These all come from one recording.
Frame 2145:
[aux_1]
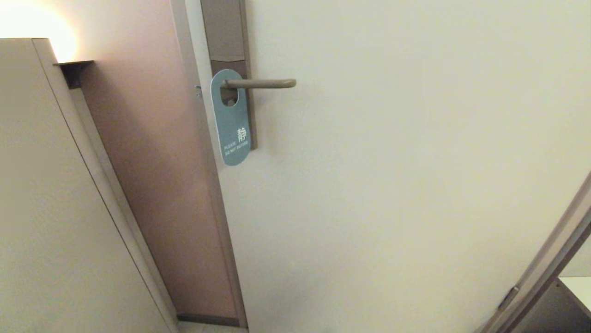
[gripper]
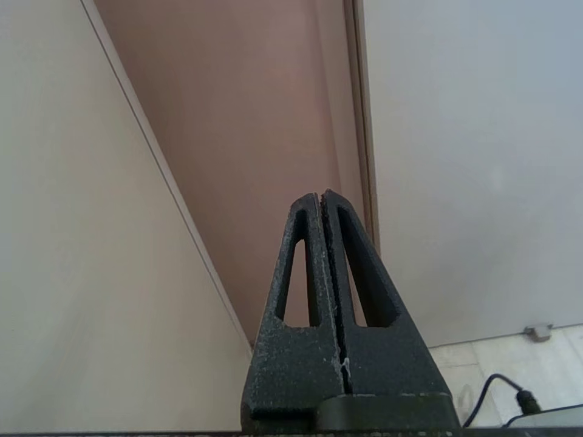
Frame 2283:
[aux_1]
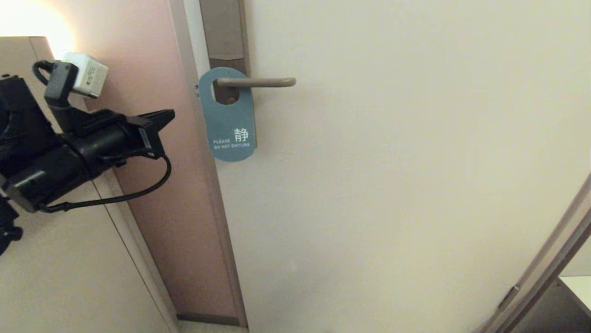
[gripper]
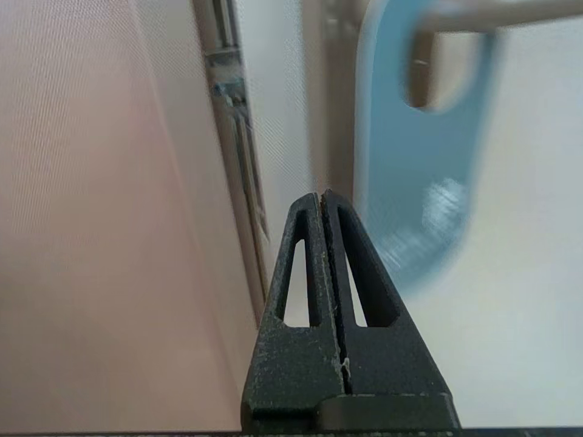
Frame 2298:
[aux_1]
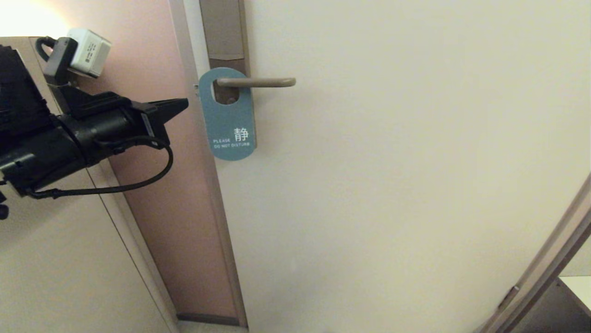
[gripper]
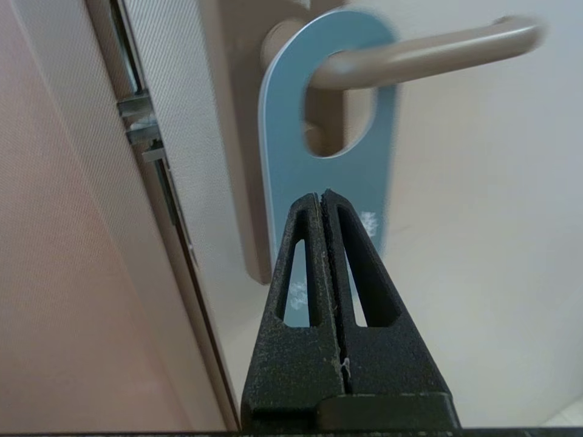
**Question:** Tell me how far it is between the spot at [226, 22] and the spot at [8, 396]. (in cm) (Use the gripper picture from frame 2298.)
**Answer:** 35.3

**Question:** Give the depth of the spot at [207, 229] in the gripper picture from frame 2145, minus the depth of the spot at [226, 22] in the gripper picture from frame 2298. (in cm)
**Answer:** 55.9

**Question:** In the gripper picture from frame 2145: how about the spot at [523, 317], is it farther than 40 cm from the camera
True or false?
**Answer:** True.

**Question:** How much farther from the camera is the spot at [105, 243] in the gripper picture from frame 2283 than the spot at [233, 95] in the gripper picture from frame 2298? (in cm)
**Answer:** 8.5

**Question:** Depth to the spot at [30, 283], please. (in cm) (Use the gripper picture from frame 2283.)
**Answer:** 30.0

